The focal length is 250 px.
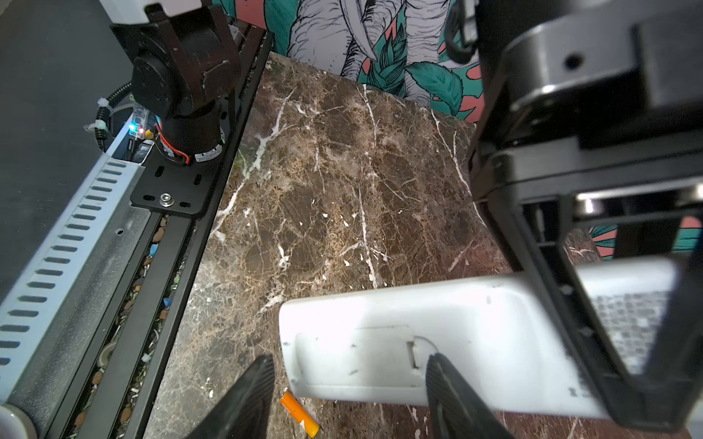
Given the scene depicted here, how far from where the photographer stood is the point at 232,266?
272mm

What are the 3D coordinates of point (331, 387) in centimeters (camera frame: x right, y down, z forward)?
(-0.9, 7.3, 12.0)

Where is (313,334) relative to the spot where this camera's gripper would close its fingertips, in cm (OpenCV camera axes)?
(-1.7, -0.1, 2.8)

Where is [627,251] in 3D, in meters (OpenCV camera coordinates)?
(0.109, 0.009, 0.096)

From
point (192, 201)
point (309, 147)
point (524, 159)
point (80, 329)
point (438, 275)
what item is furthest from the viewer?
point (309, 147)

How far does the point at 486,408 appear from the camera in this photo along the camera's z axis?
6.4 cm

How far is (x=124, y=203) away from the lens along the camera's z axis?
26.4 cm

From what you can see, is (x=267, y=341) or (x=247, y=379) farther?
(x=267, y=341)

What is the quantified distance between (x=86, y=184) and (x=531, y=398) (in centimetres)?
39.9

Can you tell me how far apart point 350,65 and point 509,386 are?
23.86 inches

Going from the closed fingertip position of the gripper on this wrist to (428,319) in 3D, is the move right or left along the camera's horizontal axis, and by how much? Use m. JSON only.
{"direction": "right", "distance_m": 0.034}

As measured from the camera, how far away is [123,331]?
0.219 meters

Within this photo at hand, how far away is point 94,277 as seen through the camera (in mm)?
228

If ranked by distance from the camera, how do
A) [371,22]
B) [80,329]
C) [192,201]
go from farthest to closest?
[371,22], [192,201], [80,329]

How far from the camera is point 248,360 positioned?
23.8 centimetres

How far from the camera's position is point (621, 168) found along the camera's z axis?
6.1cm

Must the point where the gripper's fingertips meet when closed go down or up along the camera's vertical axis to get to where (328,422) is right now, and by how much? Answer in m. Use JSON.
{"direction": "down", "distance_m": 0.124}

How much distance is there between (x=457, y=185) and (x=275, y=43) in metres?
0.463

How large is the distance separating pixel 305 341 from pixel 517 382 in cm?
9.0

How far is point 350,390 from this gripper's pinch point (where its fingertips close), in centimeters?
3.1

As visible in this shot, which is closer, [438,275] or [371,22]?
[438,275]

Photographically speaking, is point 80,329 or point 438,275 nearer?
point 80,329

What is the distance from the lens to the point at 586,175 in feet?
0.207

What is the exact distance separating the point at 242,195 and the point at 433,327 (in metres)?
0.284

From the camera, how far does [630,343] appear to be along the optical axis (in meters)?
0.078

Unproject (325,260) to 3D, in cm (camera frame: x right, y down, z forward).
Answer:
(-2.9, 3.9, 31.0)

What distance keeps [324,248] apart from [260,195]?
4.18 inches
